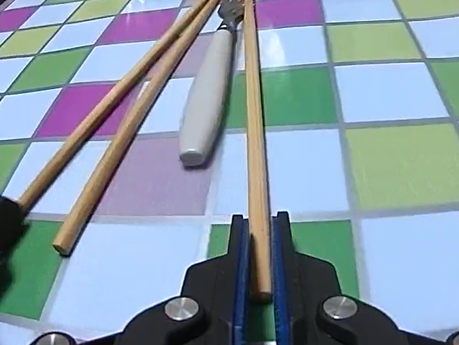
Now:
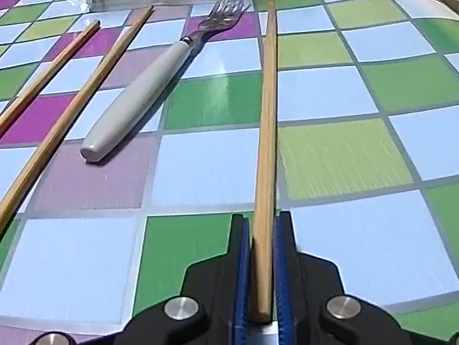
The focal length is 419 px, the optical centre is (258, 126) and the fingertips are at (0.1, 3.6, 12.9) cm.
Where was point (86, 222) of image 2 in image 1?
[147, 228]
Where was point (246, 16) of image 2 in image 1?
[309, 0]
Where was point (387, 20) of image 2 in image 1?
[455, 12]
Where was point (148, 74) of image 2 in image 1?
[209, 64]
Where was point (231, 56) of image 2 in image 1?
[294, 46]
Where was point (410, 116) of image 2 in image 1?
out of view
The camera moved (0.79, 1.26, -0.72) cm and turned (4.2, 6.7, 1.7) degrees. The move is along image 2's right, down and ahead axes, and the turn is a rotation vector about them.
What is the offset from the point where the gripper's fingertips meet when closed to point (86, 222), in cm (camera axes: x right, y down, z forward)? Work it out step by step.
Same point in image 1: (147, 228)
Lens distortion: large, but it has little effect on this depth
With the camera's turn undone = (147, 228) rotated by (-4.2, -6.7, -1.7) degrees = (93, 270)
Shift in y = 270 - 222 = 48 px
Pixels from centre = 270 - 126 = 144 px
Depth = (focal length * move down - pixels from centre * move ahead) / shift = (419 * 1.26 - 144 * (-0.72)) / 48 = (527.94 - (-103.68)) / 48 = 631.62 / 48 = 13.2 cm
Right of the camera: about -5.9 cm
Down from the camera: about 3.3 cm
From the fingertips = (right, down, depth) - fingertips = (-5.9, 3.3, 13.2) - (0.1, 3.6, 12.9) = (-6.0, -0.3, 0.3) cm
Would closing now pinch that exact spot? no
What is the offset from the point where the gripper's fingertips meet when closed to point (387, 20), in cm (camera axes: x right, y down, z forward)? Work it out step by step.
Same point in image 1: (455, 12)
Lens distortion: too large to triangulate
Estimated depth: about 26.2 cm
Right of the camera: about 8.6 cm
Down from the camera: about -7.0 cm
From the fingertips = (right, down, depth) - fingertips = (8.6, -7.0, 26.2) - (0.1, 3.6, 12.9) = (8.5, -10.6, 13.3) cm
Would closing now pinch that exact spot? no
